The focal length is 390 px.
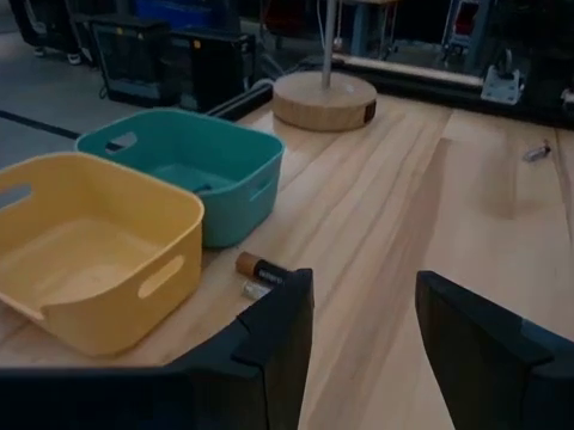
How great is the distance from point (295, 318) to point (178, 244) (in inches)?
6.48

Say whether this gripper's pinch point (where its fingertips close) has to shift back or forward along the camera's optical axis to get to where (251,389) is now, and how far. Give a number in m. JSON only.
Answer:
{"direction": "back", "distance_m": 0.057}

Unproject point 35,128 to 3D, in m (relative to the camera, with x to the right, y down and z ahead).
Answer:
(-1.528, -0.530, 2.526)

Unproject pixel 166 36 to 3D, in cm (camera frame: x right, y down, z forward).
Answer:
(-73.0, -109.9, 246.5)

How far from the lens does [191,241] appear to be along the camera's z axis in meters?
0.242

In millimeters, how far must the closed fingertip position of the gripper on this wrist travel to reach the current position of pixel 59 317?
167

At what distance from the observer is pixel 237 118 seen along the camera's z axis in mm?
511

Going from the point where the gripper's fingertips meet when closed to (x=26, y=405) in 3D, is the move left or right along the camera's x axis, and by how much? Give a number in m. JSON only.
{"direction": "left", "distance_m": 0.045}

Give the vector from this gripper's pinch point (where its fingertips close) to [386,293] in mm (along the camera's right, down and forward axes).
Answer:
(50, 36, 162)

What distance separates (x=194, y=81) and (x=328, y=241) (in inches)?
94.55

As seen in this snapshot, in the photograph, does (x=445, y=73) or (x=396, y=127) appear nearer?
(x=396, y=127)

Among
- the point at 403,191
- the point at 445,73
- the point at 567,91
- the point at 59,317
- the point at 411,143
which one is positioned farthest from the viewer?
the point at 445,73

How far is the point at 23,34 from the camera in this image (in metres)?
3.606

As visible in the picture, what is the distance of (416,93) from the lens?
1.909 ft

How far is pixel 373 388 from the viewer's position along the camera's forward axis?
21.2 centimetres

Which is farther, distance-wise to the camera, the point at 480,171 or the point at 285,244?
the point at 480,171

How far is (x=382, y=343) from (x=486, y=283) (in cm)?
10.1

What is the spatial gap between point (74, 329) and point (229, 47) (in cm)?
234.5

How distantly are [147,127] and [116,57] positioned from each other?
2734 mm

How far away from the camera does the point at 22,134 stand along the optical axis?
246.4cm

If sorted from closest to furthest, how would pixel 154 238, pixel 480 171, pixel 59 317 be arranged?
pixel 59 317, pixel 154 238, pixel 480 171

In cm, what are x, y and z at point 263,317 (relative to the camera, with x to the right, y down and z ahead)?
(-0.4, 2.0, 7.6)

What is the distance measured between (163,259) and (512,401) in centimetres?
19.6

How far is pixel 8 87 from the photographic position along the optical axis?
3.108 m

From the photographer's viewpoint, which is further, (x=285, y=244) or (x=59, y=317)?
(x=285, y=244)

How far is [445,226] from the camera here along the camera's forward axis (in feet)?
1.084

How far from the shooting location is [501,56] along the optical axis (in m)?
0.587
